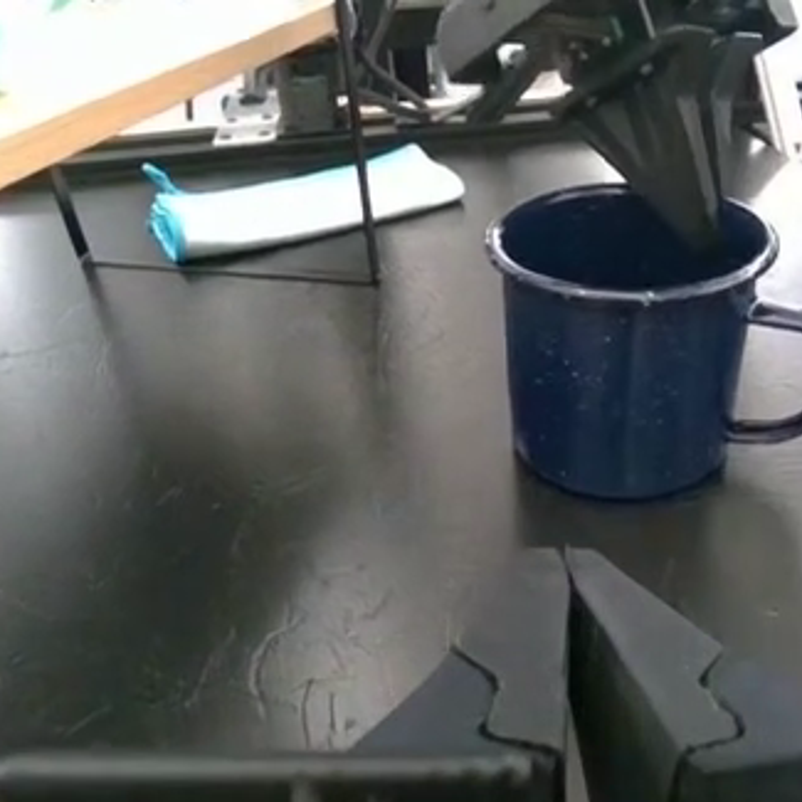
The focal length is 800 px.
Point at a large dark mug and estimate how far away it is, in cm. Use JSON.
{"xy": [630, 307], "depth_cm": 24.1}
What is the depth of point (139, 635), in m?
0.25
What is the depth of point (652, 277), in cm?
31.8
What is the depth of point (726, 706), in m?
0.06
